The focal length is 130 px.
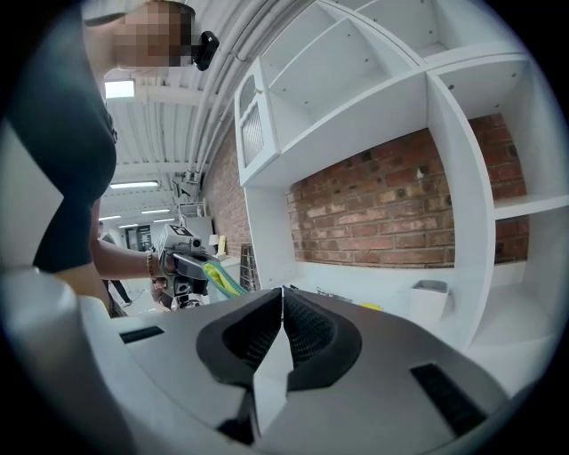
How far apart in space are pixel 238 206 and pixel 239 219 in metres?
0.142

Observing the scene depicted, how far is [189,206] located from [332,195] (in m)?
3.229

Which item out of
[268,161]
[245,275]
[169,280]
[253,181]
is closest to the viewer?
[169,280]

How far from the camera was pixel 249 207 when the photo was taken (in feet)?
2.018

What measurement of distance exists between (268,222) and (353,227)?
1.310 ft

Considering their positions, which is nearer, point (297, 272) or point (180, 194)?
point (297, 272)

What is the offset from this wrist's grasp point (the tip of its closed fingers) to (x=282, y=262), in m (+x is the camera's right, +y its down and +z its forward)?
(-0.005, 0.137, 0.593)

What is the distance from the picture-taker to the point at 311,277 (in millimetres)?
650

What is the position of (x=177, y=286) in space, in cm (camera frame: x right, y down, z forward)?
(-22.8, 12.7, 22.7)

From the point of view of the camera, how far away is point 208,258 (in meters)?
0.275

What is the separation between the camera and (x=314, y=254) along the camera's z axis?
736 mm

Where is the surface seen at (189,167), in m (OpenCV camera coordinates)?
(-1.922, -1.209, 2.272)

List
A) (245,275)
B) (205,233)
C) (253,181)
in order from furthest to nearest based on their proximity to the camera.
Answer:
(205,233) → (245,275) → (253,181)

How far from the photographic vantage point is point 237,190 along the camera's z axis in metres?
1.442

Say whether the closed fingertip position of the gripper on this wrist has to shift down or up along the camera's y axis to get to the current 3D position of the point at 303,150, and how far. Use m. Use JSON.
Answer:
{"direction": "up", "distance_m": 0.291}

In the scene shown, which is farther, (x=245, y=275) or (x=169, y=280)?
(x=245, y=275)

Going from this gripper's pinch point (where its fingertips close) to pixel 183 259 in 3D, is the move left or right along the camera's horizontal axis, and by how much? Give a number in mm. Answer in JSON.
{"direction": "left", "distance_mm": 179}

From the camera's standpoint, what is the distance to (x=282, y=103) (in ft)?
1.374

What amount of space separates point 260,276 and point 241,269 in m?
0.770

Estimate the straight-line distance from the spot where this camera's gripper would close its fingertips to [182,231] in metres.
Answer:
0.300

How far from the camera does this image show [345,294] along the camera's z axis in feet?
1.470

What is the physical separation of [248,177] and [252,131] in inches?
7.72

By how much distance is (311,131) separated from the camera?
29.3cm

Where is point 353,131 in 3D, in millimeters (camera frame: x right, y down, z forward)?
(186, -259, 294)

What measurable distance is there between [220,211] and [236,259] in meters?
0.945

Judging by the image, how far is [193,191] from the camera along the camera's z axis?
10.969ft

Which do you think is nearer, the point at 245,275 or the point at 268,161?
the point at 268,161
